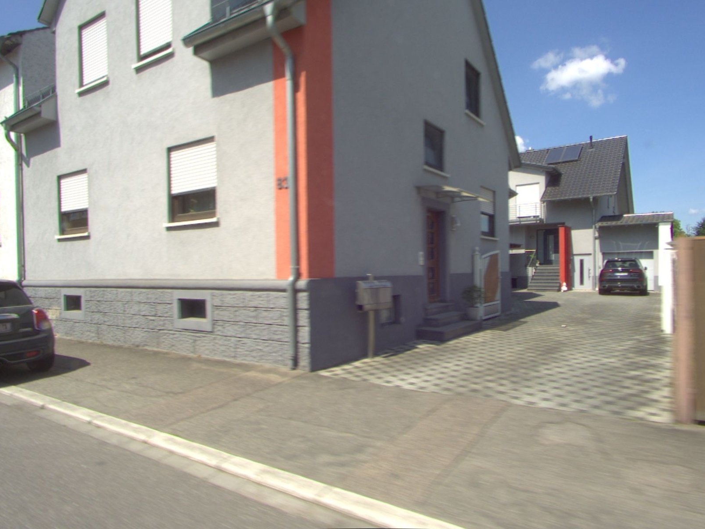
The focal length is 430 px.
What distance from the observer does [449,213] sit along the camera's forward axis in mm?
9750

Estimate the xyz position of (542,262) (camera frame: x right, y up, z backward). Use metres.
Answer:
(12.10, 0.11, -26.95)

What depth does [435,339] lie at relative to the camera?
26.9 ft

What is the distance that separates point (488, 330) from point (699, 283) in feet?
19.4

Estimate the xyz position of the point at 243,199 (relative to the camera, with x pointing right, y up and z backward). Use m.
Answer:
(-1.69, 0.97, -6.80)

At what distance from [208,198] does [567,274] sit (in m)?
22.4

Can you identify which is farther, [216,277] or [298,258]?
[216,277]

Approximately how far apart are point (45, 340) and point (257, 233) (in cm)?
341

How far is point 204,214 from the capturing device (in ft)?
24.5

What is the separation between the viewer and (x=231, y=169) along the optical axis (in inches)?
274

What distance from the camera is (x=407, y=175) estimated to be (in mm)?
8258

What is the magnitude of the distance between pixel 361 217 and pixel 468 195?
2968 mm

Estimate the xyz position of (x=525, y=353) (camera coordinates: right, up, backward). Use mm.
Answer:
(2868, -1418, -7012)

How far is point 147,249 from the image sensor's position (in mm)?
8214

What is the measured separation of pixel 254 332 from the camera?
21.8 feet

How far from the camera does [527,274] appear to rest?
26.7m

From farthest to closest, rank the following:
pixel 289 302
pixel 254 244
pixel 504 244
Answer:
1. pixel 504 244
2. pixel 254 244
3. pixel 289 302

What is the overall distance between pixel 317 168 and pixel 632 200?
3391cm

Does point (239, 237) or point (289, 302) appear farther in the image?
point (239, 237)

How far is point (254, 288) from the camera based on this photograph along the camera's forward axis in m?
6.63

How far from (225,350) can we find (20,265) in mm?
7367

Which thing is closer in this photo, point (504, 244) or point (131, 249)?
point (131, 249)

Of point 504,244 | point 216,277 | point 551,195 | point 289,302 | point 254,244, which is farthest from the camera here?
point 551,195
